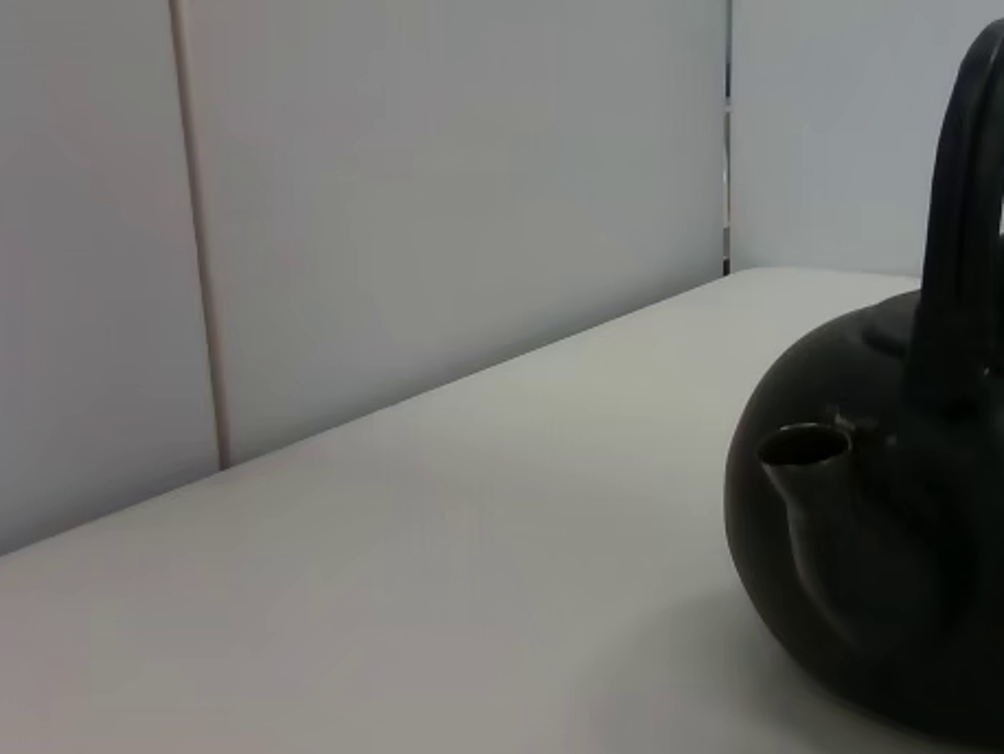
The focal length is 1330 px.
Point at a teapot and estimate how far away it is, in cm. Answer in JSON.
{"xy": [972, 465], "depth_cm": 26.8}
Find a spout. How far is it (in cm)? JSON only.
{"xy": [869, 575], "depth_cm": 26.1}
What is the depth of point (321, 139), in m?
0.524
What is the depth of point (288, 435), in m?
0.534
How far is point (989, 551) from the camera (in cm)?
26.6
